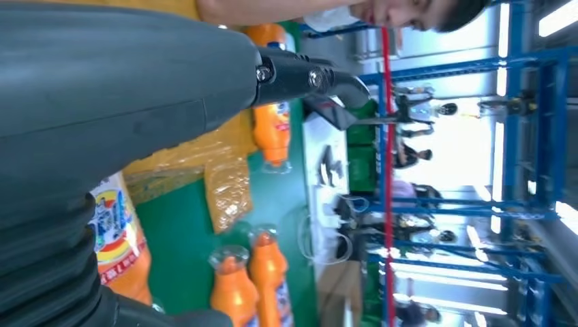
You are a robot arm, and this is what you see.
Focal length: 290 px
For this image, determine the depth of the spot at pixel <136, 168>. Roughly 35.0 cm
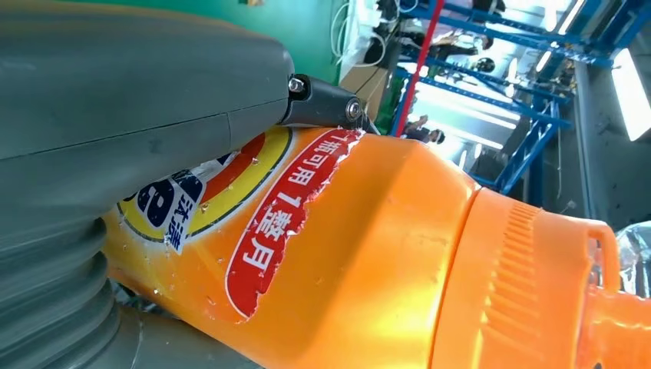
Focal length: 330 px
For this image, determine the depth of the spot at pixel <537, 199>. Roughly 335.7 cm
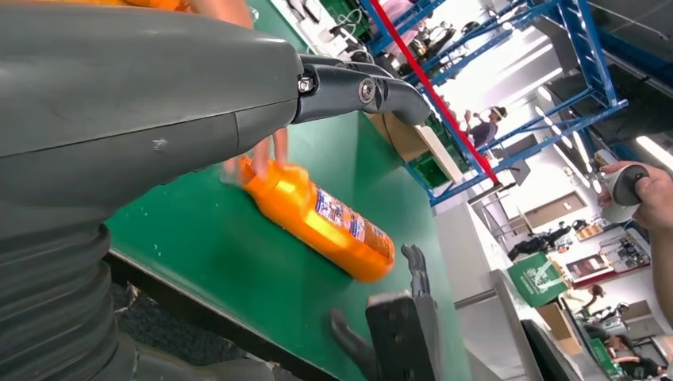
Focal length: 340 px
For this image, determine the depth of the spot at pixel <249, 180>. Roughly 39.8 cm
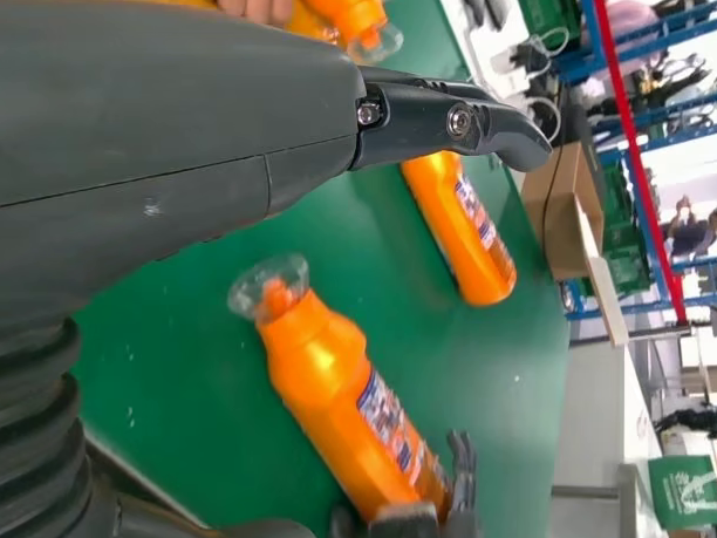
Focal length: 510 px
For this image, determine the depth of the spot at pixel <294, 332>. Roughly 36.7 cm
